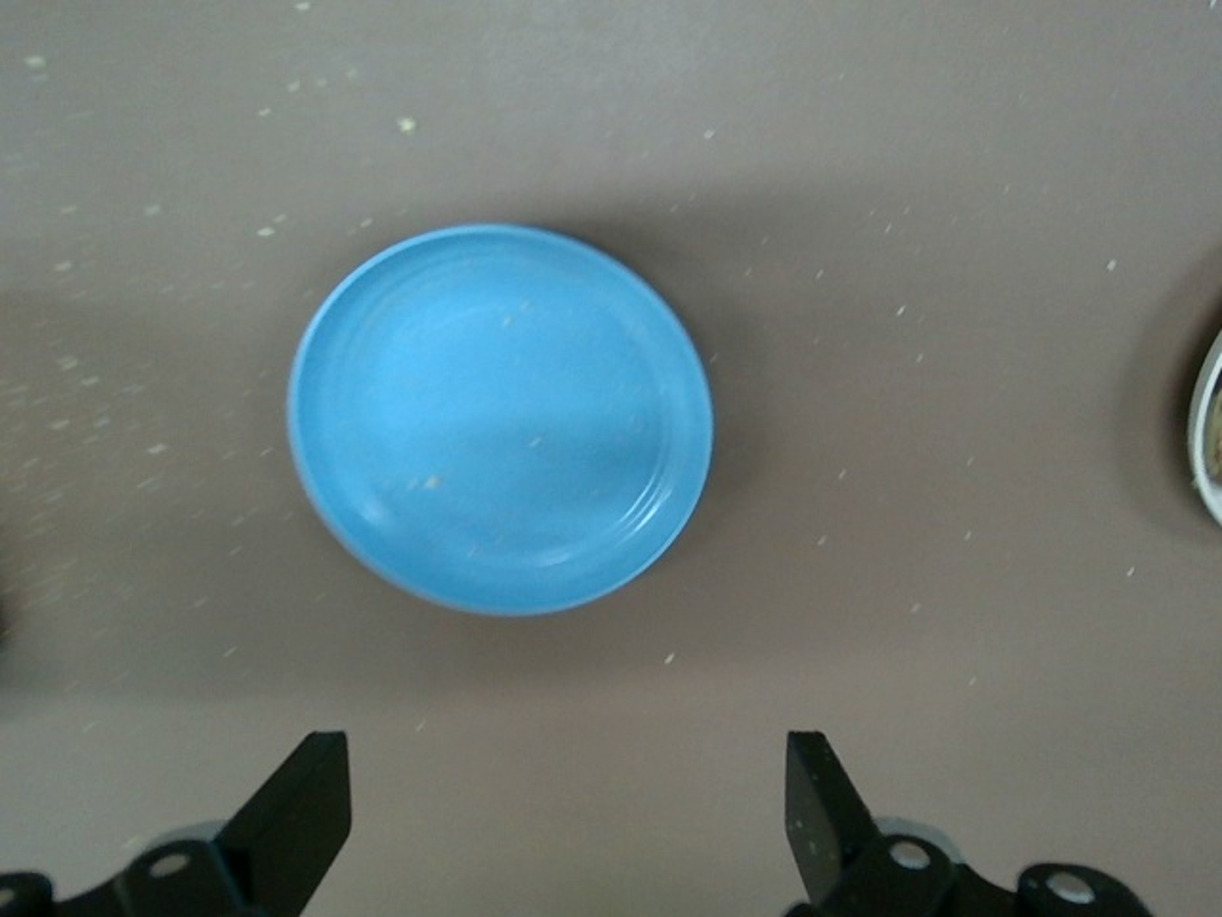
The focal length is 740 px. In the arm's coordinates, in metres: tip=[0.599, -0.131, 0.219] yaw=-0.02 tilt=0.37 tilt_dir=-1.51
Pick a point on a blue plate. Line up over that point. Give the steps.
Blue plate: at (503, 409)
Going straight down, the gripper lands at: (580, 394)
Offset right in the picture ~ -0.039 m
Offset up in the picture ~ -0.007 m
Picture right, in the arm's axes = (cos(yaw), sin(yaw)) = (cos(-0.02), sin(-0.02)) = (1.000, -0.020)
Picture up, in the arm's axes = (-sin(yaw), cos(yaw)) = (0.020, 1.000)
Move = offset right * picture right + offset up * picture up = -0.039 * (1.000, -0.020) + (-0.007) * (0.020, 1.000) = (-0.039, -0.006) m
New position = tip + move = (0.599, -0.131) + (-0.039, -0.006) = (0.560, -0.137) m
Length of the move = sqrt((-0.039)**2 + (-0.006)**2) = 0.039 m
Already lined up (within 0.02 m)? 0.039 >= 0.02, so no
